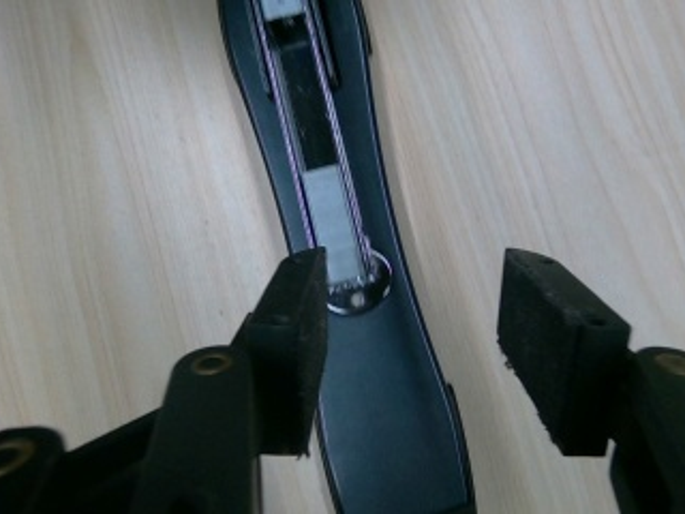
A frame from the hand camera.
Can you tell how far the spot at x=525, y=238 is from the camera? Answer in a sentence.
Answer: In this image, the depth of the spot at x=525, y=238 is roughly 17.3 centimetres.
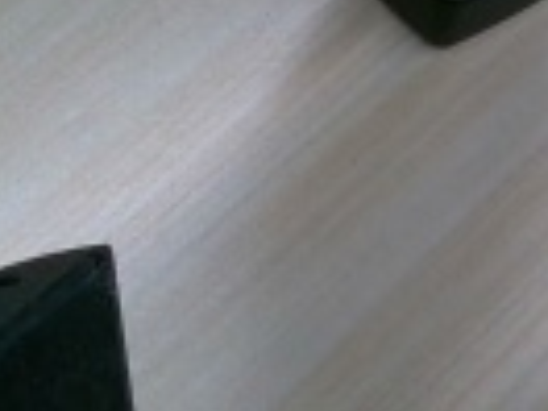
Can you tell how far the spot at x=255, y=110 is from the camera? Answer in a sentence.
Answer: In this image, the depth of the spot at x=255, y=110 is roughly 18.2 centimetres.
